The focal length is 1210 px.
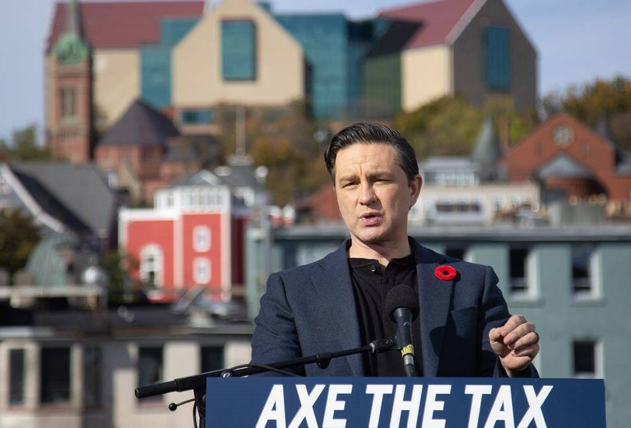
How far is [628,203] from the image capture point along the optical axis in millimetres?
79073

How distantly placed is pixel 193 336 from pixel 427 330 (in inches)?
1493

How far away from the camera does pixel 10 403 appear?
138 ft

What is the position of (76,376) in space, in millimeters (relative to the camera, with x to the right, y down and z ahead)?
(-8312, 5680, 42267)

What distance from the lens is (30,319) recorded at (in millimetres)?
46525

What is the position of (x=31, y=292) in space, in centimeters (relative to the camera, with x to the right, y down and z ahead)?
(-1088, 302, 4669)

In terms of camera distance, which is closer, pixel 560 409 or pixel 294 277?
pixel 560 409

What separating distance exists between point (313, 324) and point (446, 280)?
0.49 metres

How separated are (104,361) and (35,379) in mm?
2580

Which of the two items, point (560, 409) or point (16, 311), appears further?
point (16, 311)

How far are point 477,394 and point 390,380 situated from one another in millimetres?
267

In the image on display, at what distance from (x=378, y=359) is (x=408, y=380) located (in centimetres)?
56

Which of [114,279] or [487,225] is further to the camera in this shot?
[114,279]

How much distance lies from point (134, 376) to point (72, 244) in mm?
25820

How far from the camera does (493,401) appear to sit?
11.8 feet

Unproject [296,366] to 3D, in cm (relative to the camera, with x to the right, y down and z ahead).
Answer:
(-7, 51, 406)

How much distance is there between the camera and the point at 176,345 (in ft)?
136

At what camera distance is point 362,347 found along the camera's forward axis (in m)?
3.84

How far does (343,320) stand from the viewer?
13.6 feet

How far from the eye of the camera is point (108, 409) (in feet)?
136

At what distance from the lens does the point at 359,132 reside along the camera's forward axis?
4.24 m

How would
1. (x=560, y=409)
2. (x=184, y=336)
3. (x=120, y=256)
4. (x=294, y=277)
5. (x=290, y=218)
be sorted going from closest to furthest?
(x=560, y=409)
(x=294, y=277)
(x=184, y=336)
(x=290, y=218)
(x=120, y=256)

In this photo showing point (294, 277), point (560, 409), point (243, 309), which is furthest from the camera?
point (243, 309)
